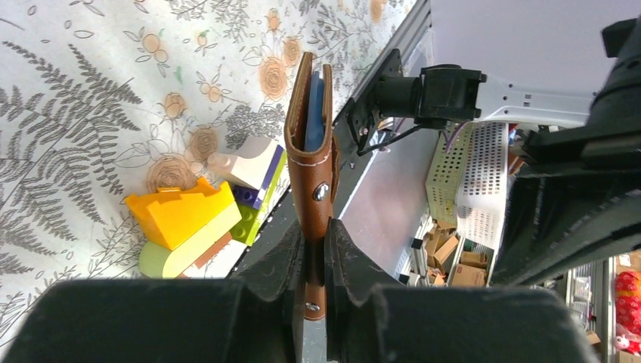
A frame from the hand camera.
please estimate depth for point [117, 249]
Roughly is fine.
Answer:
about 23 centimetres
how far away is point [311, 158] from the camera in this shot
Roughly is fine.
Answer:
about 9 centimetres
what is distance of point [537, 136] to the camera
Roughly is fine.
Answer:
about 21 centimetres
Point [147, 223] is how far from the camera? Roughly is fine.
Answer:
about 22 centimetres
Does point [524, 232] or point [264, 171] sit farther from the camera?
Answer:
point [264, 171]
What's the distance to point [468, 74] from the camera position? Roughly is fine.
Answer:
about 43 centimetres
